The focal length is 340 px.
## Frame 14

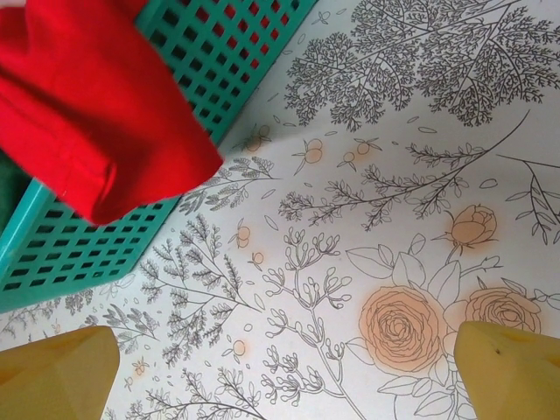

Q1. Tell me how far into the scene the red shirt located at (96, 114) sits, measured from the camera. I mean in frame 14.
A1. Its depth is about 127 millimeters.

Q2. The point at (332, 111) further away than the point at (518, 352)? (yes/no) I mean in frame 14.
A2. Yes

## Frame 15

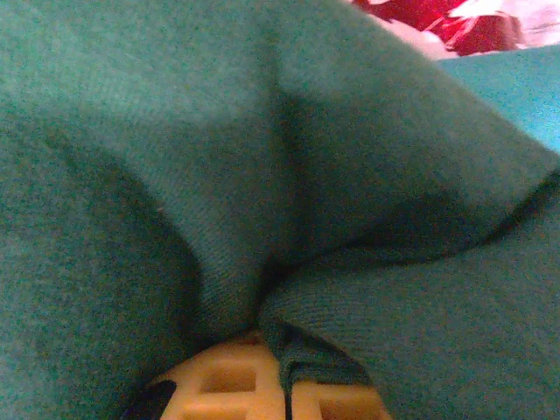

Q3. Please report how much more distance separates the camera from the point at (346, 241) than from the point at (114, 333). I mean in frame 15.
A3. Around 21 millimeters, I think.

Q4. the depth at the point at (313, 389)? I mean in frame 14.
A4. 175 millimeters.

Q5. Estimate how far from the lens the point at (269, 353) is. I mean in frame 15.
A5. The point at (269, 353) sits about 72 millimeters away.

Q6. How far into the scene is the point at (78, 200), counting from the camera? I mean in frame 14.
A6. That's 137 millimeters.

